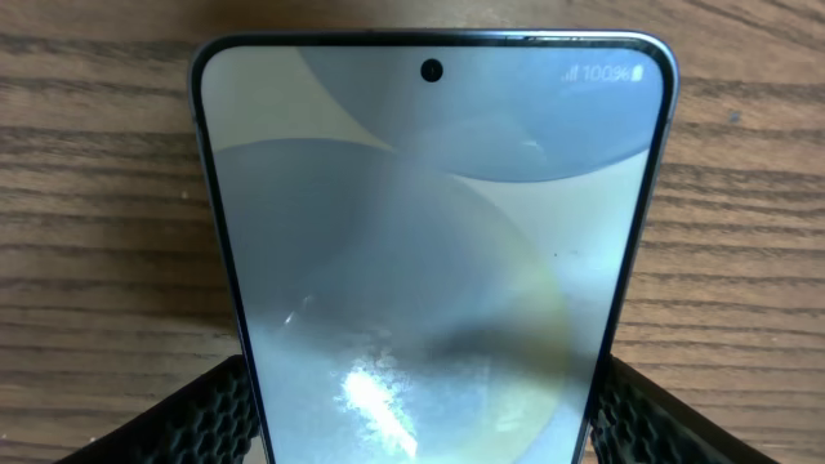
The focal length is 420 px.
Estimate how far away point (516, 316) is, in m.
0.079
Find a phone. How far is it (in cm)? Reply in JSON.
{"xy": [426, 232], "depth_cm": 7.2}
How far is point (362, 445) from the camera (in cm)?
9.0
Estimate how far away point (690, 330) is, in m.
0.126
